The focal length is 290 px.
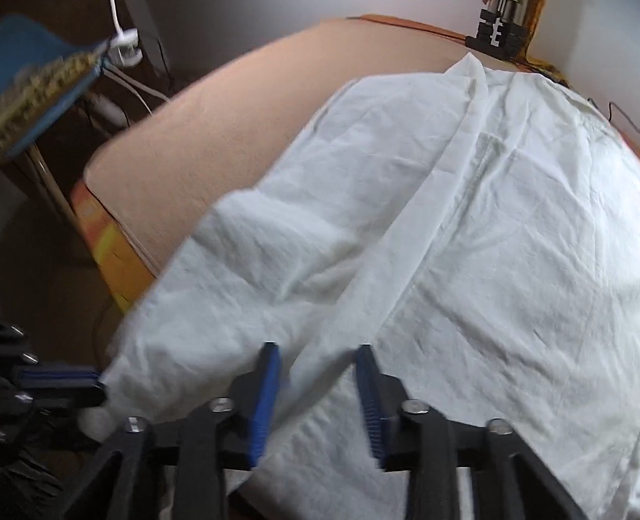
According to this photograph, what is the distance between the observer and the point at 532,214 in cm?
16.3

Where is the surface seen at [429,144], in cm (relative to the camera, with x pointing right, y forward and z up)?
(7.9, 19.0, 8.4)

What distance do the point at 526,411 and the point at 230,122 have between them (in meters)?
0.314

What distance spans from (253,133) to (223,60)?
0.976m

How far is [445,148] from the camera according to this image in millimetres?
184

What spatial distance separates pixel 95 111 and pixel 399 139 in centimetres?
71.6

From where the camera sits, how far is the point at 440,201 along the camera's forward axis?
15.6cm

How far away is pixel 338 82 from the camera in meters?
0.262

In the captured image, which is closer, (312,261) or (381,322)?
(381,322)

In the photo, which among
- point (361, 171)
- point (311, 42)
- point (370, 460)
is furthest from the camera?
point (311, 42)

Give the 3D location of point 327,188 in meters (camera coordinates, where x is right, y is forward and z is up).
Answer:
(0.005, 0.182, 0.046)

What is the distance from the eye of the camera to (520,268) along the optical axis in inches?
5.68

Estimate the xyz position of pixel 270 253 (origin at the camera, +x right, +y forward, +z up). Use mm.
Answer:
(-25, 147, 3)

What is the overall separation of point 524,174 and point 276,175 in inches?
7.43

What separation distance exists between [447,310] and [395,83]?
0.199 metres

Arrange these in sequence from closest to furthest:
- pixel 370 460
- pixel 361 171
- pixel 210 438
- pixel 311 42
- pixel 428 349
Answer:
pixel 210 438, pixel 370 460, pixel 428 349, pixel 361 171, pixel 311 42

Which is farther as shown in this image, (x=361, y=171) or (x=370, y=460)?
(x=361, y=171)

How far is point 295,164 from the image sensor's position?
0.193 metres

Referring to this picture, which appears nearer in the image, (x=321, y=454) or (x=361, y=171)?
(x=321, y=454)

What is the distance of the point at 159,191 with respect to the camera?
0.693 ft

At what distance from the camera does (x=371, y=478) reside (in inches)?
4.16

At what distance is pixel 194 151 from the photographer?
230 millimetres

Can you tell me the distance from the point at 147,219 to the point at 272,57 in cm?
28.0
